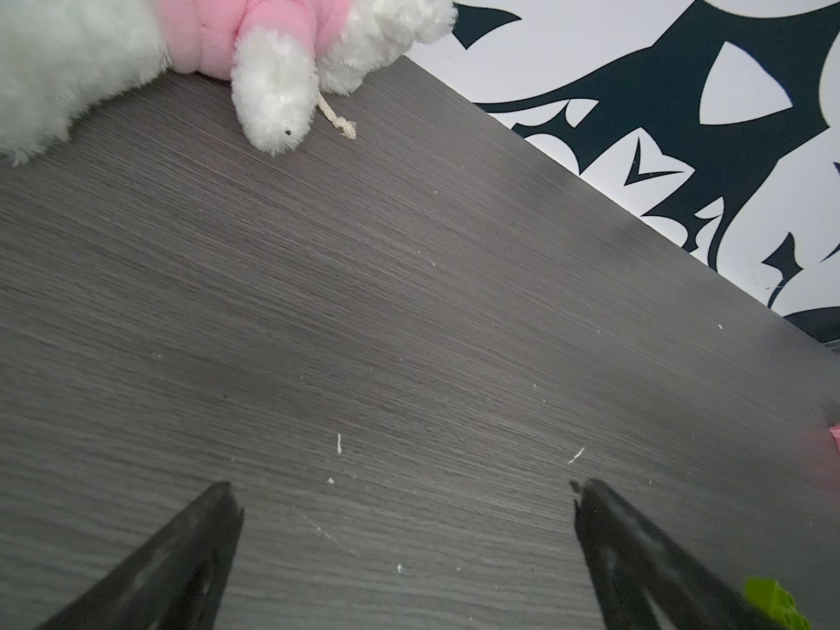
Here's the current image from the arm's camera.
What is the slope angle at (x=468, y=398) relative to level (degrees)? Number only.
0

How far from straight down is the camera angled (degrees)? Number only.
39

